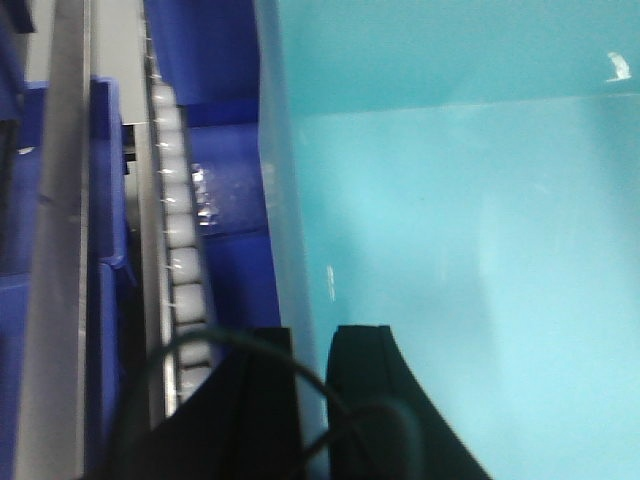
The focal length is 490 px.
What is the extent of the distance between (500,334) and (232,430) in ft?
0.540

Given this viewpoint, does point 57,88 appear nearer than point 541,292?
No

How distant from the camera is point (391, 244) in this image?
21.9cm

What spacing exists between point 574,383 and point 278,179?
0.501 feet

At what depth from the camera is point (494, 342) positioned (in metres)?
0.211

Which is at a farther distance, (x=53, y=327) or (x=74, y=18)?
(x=74, y=18)

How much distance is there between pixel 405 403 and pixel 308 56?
0.650 feet

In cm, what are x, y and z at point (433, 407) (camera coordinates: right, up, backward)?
(2.1, -3.2, -8.4)

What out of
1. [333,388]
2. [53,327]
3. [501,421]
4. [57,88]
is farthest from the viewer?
[57,88]

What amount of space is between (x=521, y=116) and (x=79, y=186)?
13.51 inches

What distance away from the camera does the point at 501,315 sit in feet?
0.698

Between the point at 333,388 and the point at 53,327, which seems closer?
the point at 333,388

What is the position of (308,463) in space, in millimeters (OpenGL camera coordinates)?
(0, -37, -74)

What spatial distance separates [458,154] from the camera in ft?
0.754

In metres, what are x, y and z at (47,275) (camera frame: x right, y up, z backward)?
(-0.188, -0.041, -0.358)

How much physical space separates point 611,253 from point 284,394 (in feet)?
0.615

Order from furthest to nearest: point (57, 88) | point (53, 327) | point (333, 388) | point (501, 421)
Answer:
point (57, 88) → point (53, 327) → point (501, 421) → point (333, 388)

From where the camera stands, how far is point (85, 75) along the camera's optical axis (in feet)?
1.622

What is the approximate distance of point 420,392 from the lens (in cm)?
8.8

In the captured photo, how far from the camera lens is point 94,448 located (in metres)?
0.309

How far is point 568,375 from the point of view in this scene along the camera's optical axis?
0.682ft

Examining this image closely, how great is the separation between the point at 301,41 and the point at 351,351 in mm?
178

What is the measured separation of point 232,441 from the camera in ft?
0.248
